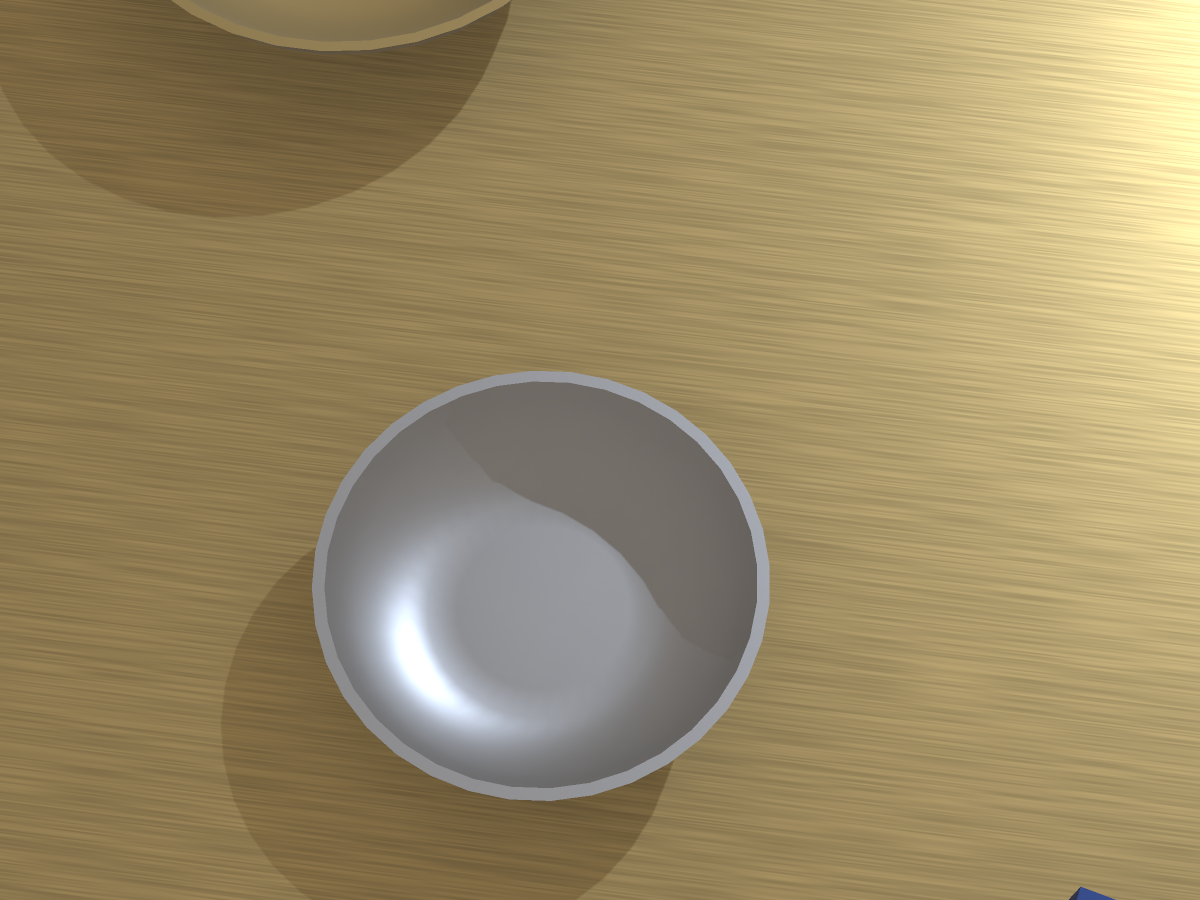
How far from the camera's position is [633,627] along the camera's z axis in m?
0.539

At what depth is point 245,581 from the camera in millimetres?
548

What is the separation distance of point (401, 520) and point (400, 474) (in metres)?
0.012

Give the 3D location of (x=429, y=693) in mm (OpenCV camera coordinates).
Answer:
(-42, 59, 529)

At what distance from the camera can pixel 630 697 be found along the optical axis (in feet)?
1.739

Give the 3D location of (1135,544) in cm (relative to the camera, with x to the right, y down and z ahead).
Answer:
(13.6, 2.4, 55.2)

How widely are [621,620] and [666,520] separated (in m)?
0.028

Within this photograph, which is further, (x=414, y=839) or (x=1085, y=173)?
(x=1085, y=173)

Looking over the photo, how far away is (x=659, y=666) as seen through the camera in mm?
533

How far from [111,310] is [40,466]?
0.048m

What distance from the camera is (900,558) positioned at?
0.550 meters

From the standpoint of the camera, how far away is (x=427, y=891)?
0.516 metres

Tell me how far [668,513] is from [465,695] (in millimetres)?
68

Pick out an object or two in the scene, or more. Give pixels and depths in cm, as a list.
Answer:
- bowl (541, 585): 54.3 cm

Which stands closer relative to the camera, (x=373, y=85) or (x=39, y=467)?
(x=39, y=467)

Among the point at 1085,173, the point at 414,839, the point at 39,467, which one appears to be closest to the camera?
the point at 414,839

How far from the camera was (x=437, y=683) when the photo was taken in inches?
20.91

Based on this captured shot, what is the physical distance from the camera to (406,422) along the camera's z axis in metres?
0.538
